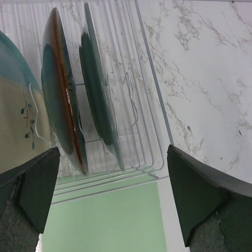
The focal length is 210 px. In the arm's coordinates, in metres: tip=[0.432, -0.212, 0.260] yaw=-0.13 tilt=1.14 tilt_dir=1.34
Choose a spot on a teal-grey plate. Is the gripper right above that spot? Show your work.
Teal-grey plate: at (98, 89)
Spot straight below the gripper: (86, 168)
Gap right in the image ≈ -0.007 m (measured parallel to the ground, though from here the point appears right of the landing spot)
Gap up in the image ≈ 0.062 m
Image right, in the arm's axes = (cos(yaw), sin(yaw)) = (cos(-0.13), sin(-0.13)) = (0.992, -0.130)
Image up, in the arm's axes = (-sin(yaw), cos(yaw)) = (0.130, 0.992)
Move = gap right × image right + gap up × image up = -0.007 × (0.992, -0.130) + 0.062 × (0.130, 0.992) = (0.001, 0.062) m
Target = tip + move = (0.432, -0.212) + (0.001, 0.062) = (0.433, -0.150) m
Length of the move = √(0.001² + 0.062²) = 0.062 m
Lined up (within 0.02 m)? 0.062 ≥ 0.02, so no
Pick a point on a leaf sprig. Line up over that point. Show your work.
Leaf sprig: at (26, 111)
Spot straight below the gripper: (86, 168)
Gap right in the image ≈ -0.100 m
Gap up in the image ≈ 0.083 m
Image right, in the arm's axes = (cos(yaw), sin(yaw)) = (cos(-0.13), sin(-0.13)) = (0.992, -0.130)
Image up, in the arm's axes = (-sin(yaw), cos(yaw)) = (0.130, 0.992)
Move = gap right × image right + gap up × image up = -0.100 × (0.992, -0.130) + 0.083 × (0.130, 0.992) = (-0.088, 0.095) m
Target = tip + move = (0.432, -0.212) + (-0.088, 0.095) = (0.344, -0.117) m
Length of the move = √((-0.088)² + 0.095²) = 0.129 m
Lined up already (within 0.02 m)? 0.129 ≥ 0.02, so no
